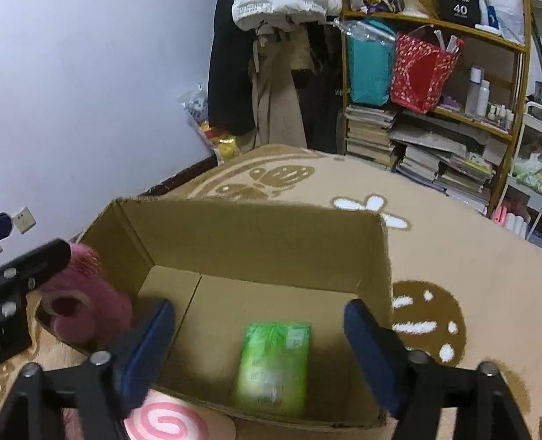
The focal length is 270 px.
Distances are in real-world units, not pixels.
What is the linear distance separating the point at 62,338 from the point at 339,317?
0.236 meters

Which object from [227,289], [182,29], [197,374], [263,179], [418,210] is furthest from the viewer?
[182,29]

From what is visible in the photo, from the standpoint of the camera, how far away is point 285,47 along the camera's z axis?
89.1 centimetres

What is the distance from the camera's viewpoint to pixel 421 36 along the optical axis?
0.636 meters

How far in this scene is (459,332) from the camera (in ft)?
0.679

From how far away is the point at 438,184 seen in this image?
0.924 m

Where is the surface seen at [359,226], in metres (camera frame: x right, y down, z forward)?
(0.067, 0.005, 0.196)

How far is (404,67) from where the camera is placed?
0.702 metres

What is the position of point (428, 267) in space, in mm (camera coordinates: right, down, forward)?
(186, 53, 276)

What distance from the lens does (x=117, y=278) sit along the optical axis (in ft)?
0.799

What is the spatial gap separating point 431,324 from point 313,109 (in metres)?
1.020

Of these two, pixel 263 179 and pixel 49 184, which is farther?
pixel 49 184

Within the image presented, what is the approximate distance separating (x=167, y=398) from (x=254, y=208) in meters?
0.159

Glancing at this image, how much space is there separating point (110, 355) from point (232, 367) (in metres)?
0.171

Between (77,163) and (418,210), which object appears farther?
(77,163)

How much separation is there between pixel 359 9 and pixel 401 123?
473mm

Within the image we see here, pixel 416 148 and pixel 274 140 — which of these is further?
pixel 274 140

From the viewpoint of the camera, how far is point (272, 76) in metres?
0.958

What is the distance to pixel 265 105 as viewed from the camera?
1.040m

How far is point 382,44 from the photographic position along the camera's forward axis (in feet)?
2.304

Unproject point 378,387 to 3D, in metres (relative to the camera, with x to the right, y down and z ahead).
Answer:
(0.035, 0.052, 0.069)

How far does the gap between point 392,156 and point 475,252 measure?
2.614 feet

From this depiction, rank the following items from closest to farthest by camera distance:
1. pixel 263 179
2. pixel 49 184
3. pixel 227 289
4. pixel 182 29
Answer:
1. pixel 227 289
2. pixel 263 179
3. pixel 49 184
4. pixel 182 29
